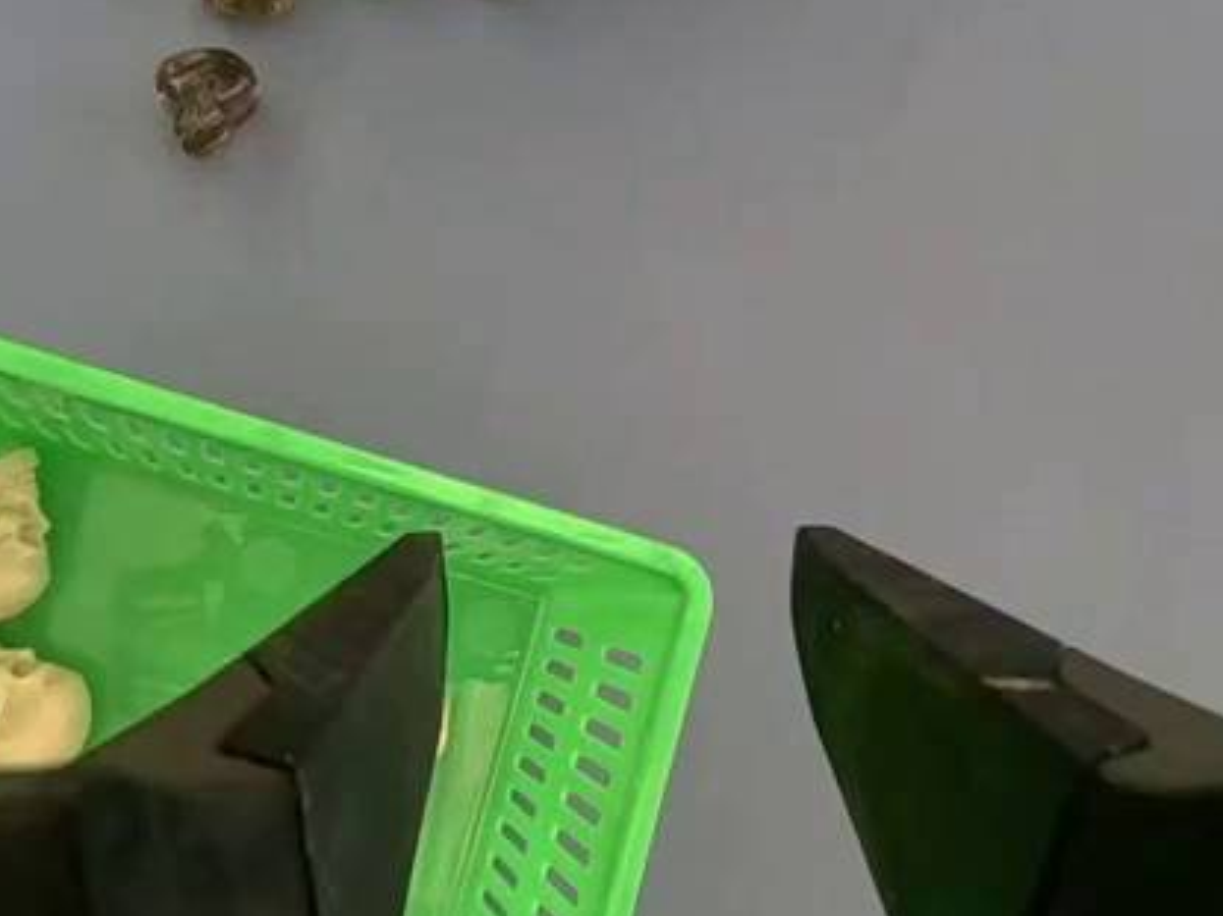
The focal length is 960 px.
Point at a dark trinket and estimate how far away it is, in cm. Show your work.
Location: (204, 98)
Endpoints: (165, 116), (254, 72)
Apparent size = √((254 − 165)² + (116 − 72)²) = 99 px
True size ≈ 2.2 cm
Depth = focal length × true size ÷ apparent size = 960 × 2.2 ÷ 99 = 21.3 cm
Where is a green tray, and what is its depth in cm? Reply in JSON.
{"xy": [148, 605], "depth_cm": 19.9}
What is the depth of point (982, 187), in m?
0.254
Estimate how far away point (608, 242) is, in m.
0.230
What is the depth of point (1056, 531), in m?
0.249
